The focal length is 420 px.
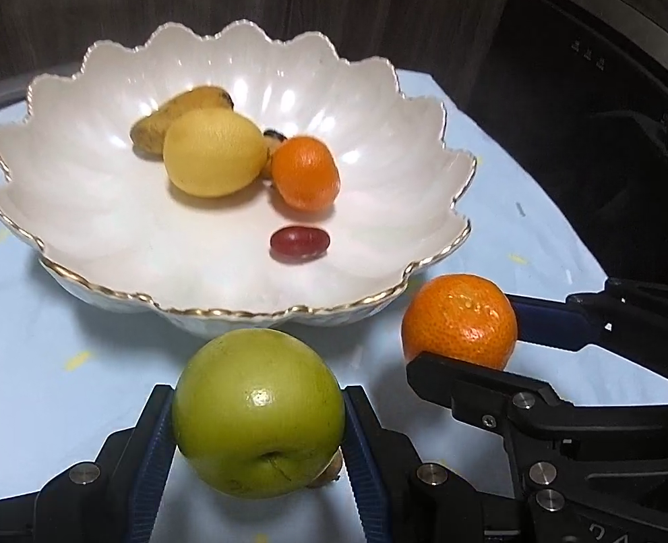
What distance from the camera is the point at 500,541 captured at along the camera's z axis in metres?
0.065

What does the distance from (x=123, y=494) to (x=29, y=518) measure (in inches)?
0.86

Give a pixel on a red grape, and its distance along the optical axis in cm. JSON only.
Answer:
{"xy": [300, 244], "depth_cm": 22.4}

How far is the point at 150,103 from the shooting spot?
276mm

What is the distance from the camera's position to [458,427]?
20.0 cm

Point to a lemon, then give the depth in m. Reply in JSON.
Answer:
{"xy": [214, 153], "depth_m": 0.217}

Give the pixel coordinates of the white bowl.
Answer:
[101, 264]

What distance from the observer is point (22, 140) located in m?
0.183

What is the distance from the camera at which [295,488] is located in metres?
0.102

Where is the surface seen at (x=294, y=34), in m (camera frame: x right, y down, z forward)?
(-0.047, -0.371, 0.573)

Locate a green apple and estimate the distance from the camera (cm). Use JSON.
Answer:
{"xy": [257, 423], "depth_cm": 8.9}

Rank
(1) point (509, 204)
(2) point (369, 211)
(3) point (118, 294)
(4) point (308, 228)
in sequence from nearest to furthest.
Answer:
(3) point (118, 294), (4) point (308, 228), (2) point (369, 211), (1) point (509, 204)

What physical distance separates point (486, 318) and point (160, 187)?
0.687 ft

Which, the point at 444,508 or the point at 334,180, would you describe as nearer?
the point at 444,508

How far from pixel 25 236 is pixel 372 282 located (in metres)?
0.165

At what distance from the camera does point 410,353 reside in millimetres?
151

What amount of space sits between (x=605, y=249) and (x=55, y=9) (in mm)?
909

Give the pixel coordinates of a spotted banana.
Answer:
(182, 109)

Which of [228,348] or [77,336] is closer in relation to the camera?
[228,348]

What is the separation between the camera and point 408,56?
687 millimetres

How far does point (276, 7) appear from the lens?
1.714 feet

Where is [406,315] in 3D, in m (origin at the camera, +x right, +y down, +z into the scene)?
(0.027, 0.016, 0.154)
